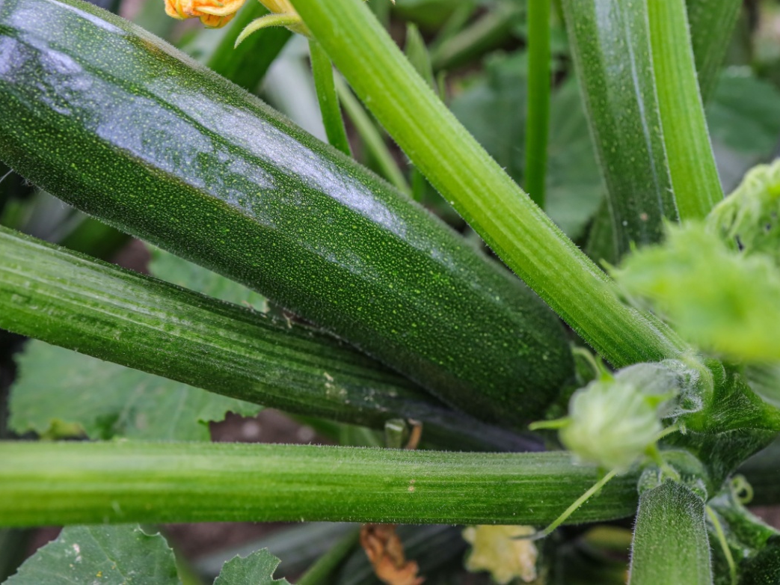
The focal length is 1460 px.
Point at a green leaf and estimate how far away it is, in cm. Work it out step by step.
Position in the image: (108, 399)
Opposite edges: (13, 386), (254, 413)
Apparent size = √((254 − 13)² + (413 − 386)²) = 243 px
True size ≈ 9.2 cm
Distance from the camera = focal length × true size ÷ apparent size = 1460 × 9.2 ÷ 243 = 55.3 cm
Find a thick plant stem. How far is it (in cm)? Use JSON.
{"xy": [677, 48], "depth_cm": 44.0}
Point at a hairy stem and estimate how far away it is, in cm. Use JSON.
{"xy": [538, 57], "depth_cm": 55.0}
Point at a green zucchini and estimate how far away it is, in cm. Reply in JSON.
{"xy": [246, 194], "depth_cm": 44.3}
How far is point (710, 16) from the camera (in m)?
0.529
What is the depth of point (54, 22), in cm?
44.3
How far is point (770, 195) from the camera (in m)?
0.354
